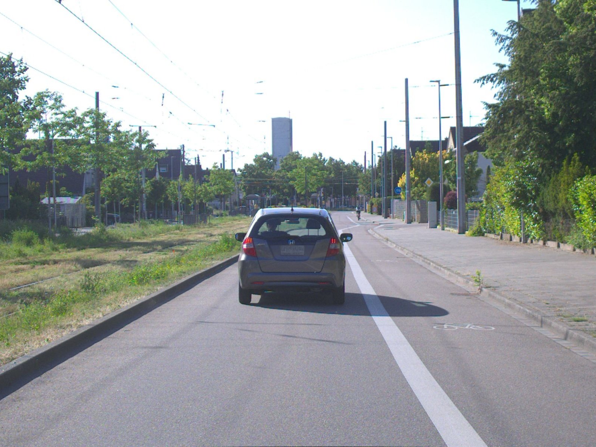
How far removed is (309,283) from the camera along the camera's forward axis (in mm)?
18809

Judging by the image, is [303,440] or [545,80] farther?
[545,80]

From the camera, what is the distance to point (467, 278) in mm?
26044

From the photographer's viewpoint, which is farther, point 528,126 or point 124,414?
point 528,126

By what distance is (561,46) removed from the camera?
37.3m

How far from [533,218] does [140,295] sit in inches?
1119

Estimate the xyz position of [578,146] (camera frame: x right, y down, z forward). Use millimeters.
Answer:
(8407, -2279, 38157)

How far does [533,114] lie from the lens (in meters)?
42.8

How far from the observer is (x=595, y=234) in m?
35.0

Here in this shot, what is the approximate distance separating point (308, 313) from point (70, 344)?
218 inches

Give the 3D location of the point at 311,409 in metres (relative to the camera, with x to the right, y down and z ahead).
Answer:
(0.10, 1.37, 9.47)

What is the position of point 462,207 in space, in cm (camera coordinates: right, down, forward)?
(937, -89, 7246)

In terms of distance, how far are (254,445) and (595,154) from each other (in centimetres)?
3142

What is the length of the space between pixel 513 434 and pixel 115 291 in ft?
40.6

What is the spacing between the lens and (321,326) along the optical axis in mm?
15828

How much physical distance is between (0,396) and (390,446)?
11.5ft

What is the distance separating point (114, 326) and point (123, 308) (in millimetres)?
1723

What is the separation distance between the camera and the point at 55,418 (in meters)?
9.00

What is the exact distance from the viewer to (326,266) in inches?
744

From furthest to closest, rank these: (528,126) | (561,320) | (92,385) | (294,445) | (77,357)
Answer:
1. (528,126)
2. (561,320)
3. (77,357)
4. (92,385)
5. (294,445)

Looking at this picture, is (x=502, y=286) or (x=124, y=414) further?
(x=502, y=286)

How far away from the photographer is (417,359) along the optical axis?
41.3 feet

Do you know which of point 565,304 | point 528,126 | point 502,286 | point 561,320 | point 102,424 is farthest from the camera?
point 528,126
